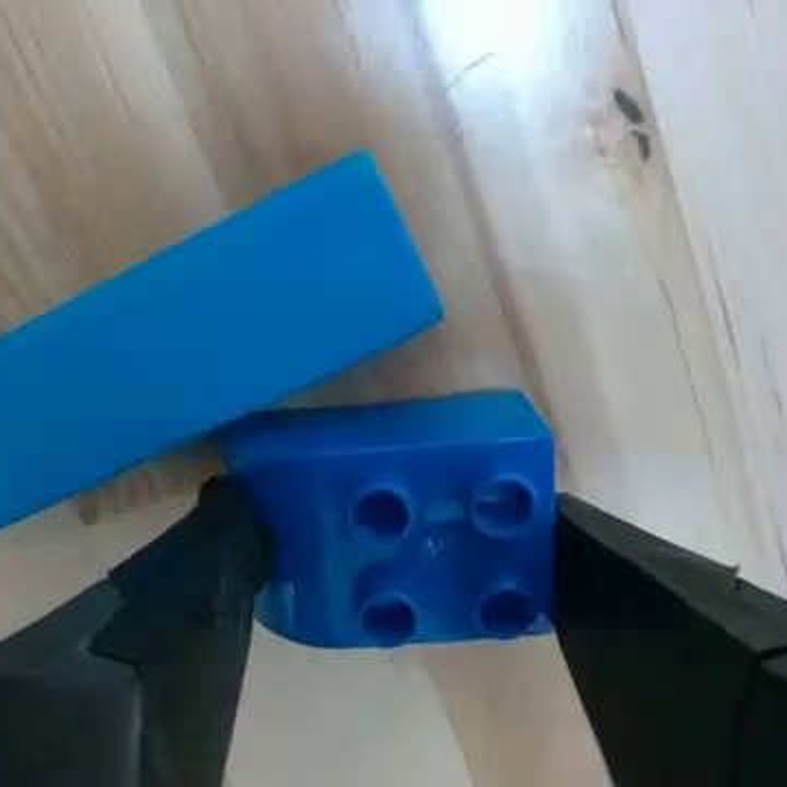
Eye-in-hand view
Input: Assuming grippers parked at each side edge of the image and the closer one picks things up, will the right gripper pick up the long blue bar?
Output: no
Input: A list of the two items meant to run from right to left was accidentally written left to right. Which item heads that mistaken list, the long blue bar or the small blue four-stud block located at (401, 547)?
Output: the long blue bar
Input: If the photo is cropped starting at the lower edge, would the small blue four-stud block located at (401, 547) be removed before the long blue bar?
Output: yes
